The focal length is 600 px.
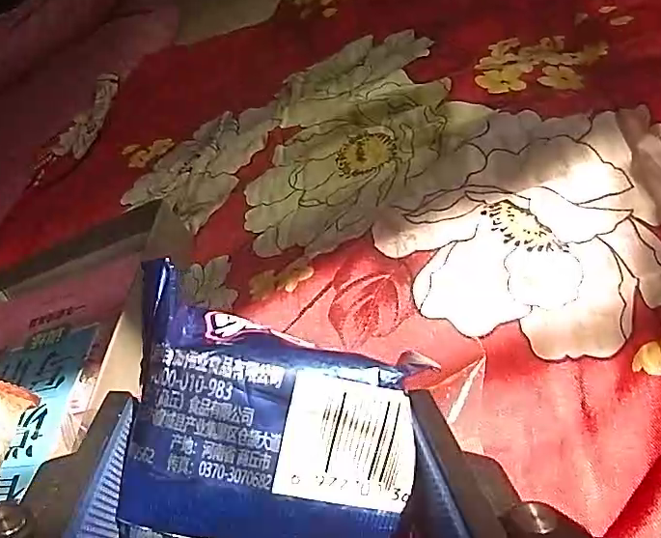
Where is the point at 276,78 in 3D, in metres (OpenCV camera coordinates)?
(-0.049, -0.178, 0.535)

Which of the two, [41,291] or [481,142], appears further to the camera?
[41,291]

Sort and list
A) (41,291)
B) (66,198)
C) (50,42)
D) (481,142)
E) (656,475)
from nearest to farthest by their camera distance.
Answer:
1. (656,475)
2. (481,142)
3. (41,291)
4. (66,198)
5. (50,42)

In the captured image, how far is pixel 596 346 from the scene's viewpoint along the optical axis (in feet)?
0.65

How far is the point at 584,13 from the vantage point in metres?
0.36

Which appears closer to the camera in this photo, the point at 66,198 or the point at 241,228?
the point at 241,228

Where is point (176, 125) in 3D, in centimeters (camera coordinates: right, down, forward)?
(-15.3, -14.4, 56.6)

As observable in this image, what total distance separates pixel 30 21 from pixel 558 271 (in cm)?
96.8

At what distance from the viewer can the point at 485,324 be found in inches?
8.65

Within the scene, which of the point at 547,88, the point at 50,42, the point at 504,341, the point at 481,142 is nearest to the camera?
the point at 504,341

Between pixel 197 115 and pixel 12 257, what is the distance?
0.23 m

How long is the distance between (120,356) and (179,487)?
210 mm

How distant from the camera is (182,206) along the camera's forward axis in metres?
0.42

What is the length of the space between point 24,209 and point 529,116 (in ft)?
1.74

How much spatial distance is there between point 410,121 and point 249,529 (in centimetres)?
29.4

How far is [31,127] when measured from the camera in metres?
0.70

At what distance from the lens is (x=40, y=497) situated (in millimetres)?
78

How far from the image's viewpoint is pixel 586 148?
0.24 m

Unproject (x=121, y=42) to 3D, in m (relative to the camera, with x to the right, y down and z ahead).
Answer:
(-0.334, -0.366, 0.867)

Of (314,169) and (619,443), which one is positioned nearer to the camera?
(619,443)

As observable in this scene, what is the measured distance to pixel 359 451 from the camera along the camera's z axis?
97mm

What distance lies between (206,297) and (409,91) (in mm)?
186

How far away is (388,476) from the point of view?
0.10 metres
